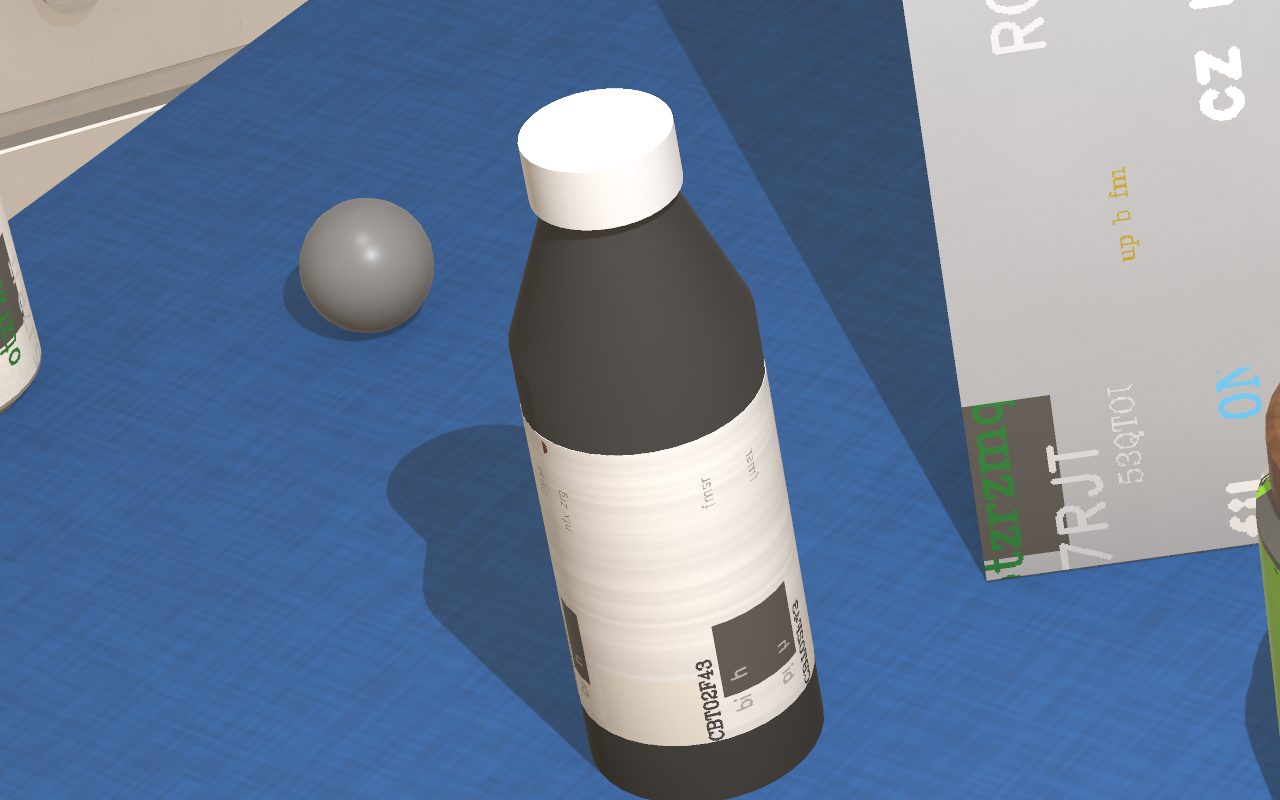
How far is the bottle located at (657, 464) from the ball located at (366, 265) (cm)?
Answer:
20.6 cm
Please report the distance between the lens and the surface at (541, 119). Measure in cm.
Answer:
99.6 cm
the camera and the surface at (1270, 189) more than 200 cm apart?
Answer:
no
how far is the surface at (541, 119) from the surface at (647, 344) in real life
Measure in cm.
Answer:
4.8 cm
